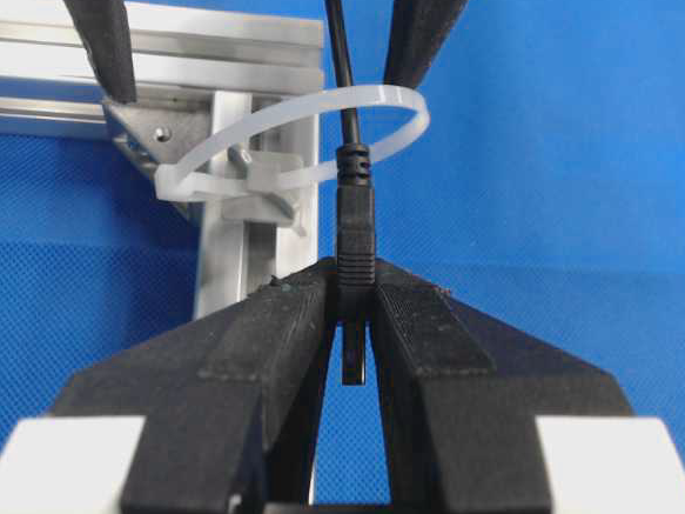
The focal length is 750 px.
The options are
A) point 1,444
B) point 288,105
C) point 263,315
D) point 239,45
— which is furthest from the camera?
point 239,45

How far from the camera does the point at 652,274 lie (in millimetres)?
231

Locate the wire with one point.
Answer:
(354, 227)

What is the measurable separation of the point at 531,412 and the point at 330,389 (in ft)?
0.43

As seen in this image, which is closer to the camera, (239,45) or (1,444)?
(1,444)

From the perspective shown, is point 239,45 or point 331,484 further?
point 239,45

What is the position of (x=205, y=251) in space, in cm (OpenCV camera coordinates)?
(-3.4, -0.1, 18.7)

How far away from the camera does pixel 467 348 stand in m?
0.09

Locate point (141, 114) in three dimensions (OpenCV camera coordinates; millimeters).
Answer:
(-55, -39, 202)

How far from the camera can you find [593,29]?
27.3cm

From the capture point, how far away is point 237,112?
0.20 metres

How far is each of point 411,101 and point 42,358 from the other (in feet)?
0.38

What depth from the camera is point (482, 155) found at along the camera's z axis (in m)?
0.24

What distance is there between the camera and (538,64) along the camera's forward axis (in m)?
0.26

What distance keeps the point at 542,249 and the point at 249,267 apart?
0.09 metres

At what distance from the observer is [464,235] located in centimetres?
22.7

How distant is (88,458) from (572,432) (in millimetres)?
44

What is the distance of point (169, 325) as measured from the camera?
0.659 feet
